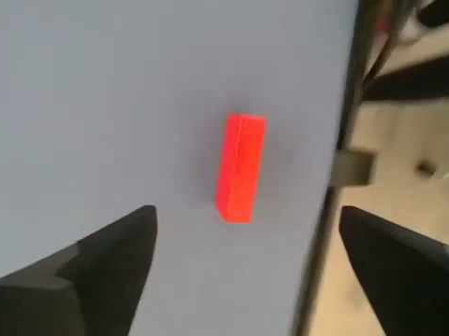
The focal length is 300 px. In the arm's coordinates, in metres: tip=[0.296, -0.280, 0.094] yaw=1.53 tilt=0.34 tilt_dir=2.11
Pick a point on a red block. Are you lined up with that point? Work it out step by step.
Red block: pixel (240, 168)
Going straight down, the gripper lands at: (198, 178)
Offset right in the picture: about 0.021 m
Offset up in the picture: about 0.010 m
Picture right, in the arm's axes = (cos(yaw), sin(yaw)) = (cos(1.53), sin(1.53)) = (0.041, 0.999)
Picture up, in the arm's axes = (-sin(yaw), cos(yaw)) = (-0.999, 0.041)
Move = offset right * picture right + offset up * picture up = 0.021 * (0.041, 0.999) + 0.010 * (-0.999, 0.041) = (-0.009, 0.021) m
New position = tip + move = (0.296, -0.280) + (-0.009, 0.021) = (0.287, -0.259) m
Distance to move = sqrt((-0.009)^2 + 0.021^2) = 0.023 m
Lined up (within 0.02 m)? 0.023 >= 0.02, so no
